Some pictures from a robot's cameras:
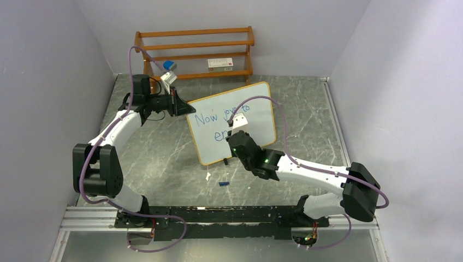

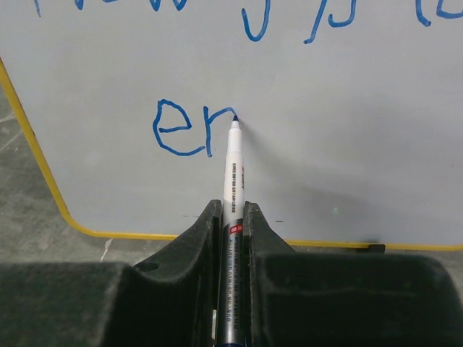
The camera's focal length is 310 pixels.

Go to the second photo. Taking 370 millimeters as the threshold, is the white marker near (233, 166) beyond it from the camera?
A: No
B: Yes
A
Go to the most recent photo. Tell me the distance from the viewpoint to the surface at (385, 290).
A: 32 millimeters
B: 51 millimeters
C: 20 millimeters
A
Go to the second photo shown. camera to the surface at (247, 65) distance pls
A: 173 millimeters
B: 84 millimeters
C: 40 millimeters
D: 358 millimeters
A
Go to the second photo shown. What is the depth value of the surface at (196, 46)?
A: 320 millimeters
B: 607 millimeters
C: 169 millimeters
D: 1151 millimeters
C
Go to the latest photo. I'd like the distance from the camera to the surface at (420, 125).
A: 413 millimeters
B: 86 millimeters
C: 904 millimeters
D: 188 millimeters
D
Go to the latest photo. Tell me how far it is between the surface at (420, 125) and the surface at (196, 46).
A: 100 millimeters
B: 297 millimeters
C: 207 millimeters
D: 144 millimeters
D
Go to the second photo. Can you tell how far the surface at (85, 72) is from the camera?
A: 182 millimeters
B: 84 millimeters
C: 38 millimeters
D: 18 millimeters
A
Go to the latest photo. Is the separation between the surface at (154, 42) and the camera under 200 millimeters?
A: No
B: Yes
B
